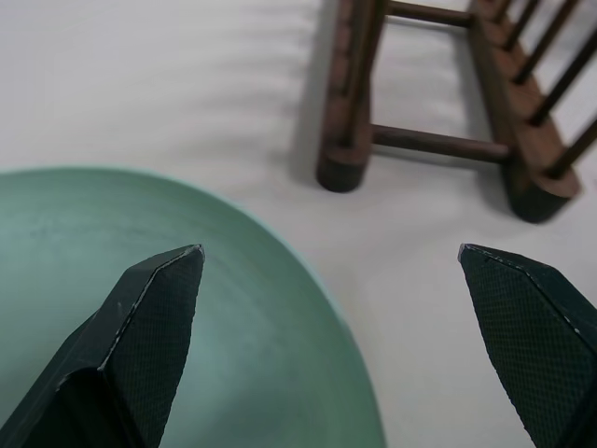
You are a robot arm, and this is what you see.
**Question:** Give me the range from the camera to pixel (402, 136). Use millimeters.
**Answer:** Around 186 mm

**Question:** Check which of the rack seen at (430, 146) and pixel (165, 219) is farther from the camera.
**Answer:** The rack seen at (430, 146)

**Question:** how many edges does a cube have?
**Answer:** twelve edges

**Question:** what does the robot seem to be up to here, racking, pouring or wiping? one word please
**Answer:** racking

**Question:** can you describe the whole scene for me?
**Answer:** a smooth, round green dish fills the lower left, with a dark gripper finger in front of it and another finger over at the right. behind them, a brown wooden frame with thin rods stands at the top right. everything sits on a plain pale surface.

**Question:** How distant is the rack seen at (430, 146) from the green plate seen at (262, 307)? Use millimeters.
**Answer:** Around 122 mm

**Question:** Depth-wise, the green plate seen at (262, 307) or pixel (325, 22): which comes first?
**Answer:** The green plate seen at (262, 307)

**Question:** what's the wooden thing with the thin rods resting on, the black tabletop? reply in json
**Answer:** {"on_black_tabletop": false, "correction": "the surface under it is white or light grey, not black"}

